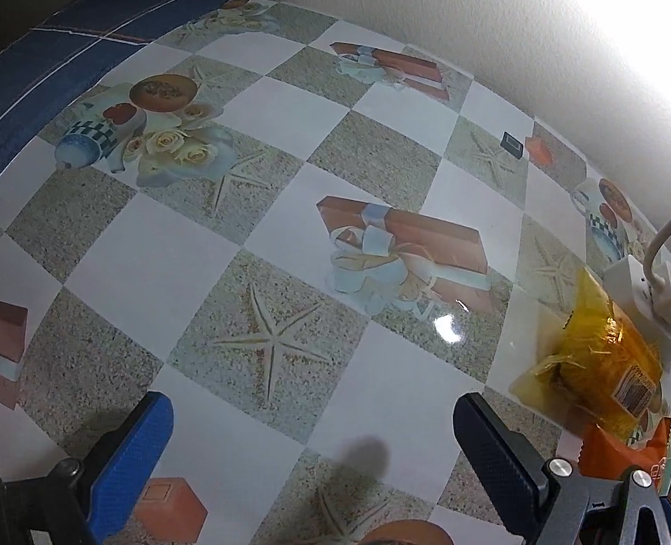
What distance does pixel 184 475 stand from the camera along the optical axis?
105mm

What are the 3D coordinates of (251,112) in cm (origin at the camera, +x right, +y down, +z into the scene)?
(-4.9, -9.7, 18.6)

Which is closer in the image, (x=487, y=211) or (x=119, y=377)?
(x=119, y=377)

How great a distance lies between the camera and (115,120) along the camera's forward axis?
6.54 inches

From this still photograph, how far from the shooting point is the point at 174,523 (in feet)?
0.311

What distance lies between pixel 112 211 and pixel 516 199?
24.1 cm

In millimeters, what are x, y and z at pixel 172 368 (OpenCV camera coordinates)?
(-65, 38, 121)

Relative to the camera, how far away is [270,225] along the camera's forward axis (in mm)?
156

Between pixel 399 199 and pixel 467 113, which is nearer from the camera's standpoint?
pixel 399 199

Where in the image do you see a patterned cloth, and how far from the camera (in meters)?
(256,167), 0.169 meters

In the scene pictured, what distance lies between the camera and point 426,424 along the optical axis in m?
0.133

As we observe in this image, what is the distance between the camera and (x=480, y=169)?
0.206 meters

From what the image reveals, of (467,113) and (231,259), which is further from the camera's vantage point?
(467,113)

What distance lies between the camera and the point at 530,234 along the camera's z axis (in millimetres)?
194

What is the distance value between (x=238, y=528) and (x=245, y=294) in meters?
0.098

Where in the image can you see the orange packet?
(617, 453)

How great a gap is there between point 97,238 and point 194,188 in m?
0.055

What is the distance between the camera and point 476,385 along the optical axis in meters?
0.145

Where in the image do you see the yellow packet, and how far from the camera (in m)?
[596, 355], 0.126 m

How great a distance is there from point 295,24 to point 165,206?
0.217 m
